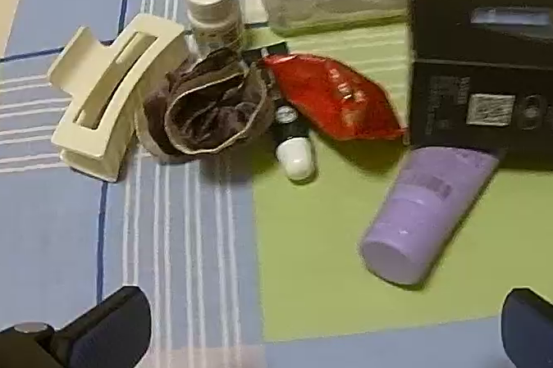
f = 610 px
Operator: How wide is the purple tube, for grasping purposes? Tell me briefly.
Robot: A grasp on the purple tube requires a jaw opening of about 3.1 cm.
